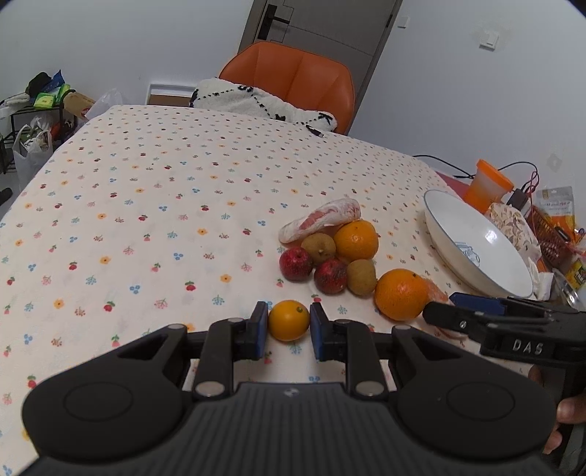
**Question:** From where this photo was taken, how far away is the point at (327, 39)? No need to be exact.
**Answer:** Around 1328 mm

**Question:** Let me know the depth of the point at (208, 162). No need to be exact.
**Answer:** Around 296 mm

**Question:** 500 mm — is the point at (501, 235) closer than that to the camera? True or false?
**Answer:** True

**Question:** Which one is more distant from the lens: the point at (508, 167) or the point at (62, 263)?
**Answer:** The point at (508, 167)

**Question:** Need the farther of the point at (192, 343) and the point at (354, 316) from the camera.
**Answer:** The point at (354, 316)

